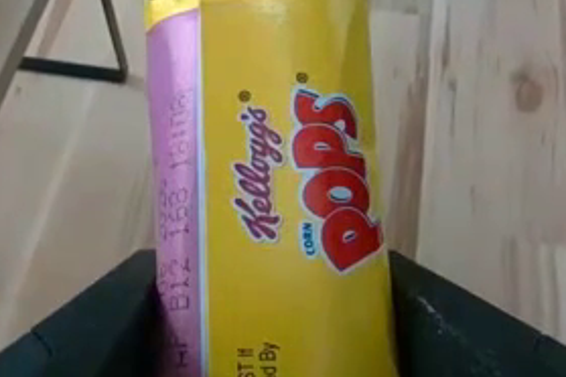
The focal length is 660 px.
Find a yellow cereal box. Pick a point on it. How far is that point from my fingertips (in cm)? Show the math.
Where the fingertips would meet: at (274, 282), depth ~ 11.0 cm
Yellow cereal box: at (278, 373), depth ~ 8.1 cm
Ahead = object depth - fingertip depth = 8.1 - 11.0 = -2.9 cm
Right of the fingertips ~ -0.2 cm
Down from the fingertips ~ 0.7 cm
Total distance = sqrt(ahead**2 + right**2 + down**2) = sqrt((-2.9)**2 + (-0.2)**2 + 0.7**2) = 3.0 cm
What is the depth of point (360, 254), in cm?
8.7
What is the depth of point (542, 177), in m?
0.405
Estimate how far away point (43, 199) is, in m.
0.416
